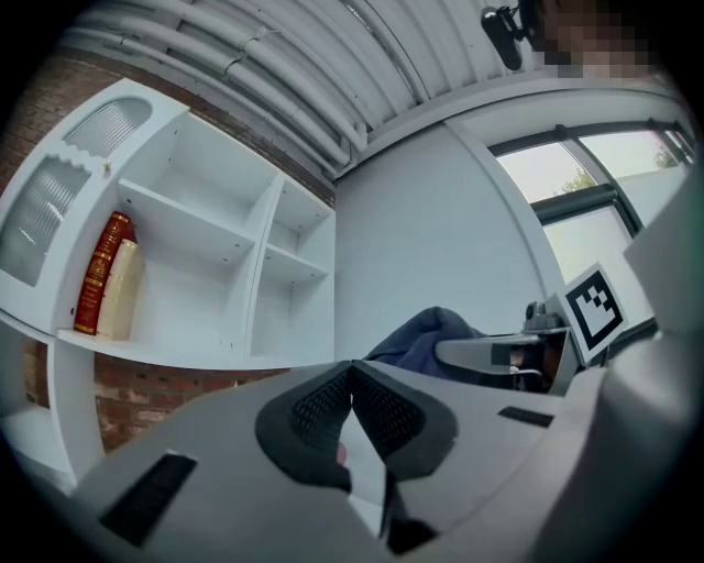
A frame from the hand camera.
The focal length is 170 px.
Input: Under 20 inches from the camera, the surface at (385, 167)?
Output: No.
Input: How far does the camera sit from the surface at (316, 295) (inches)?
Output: Somewhere near 25.0 inches.
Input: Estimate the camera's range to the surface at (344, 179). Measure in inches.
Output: I'd estimate 54.1 inches.
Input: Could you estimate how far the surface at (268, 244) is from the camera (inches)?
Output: Approximately 17.2 inches.
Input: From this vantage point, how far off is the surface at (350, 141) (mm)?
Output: Around 906 millimetres.
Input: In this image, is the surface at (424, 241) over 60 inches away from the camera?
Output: No.
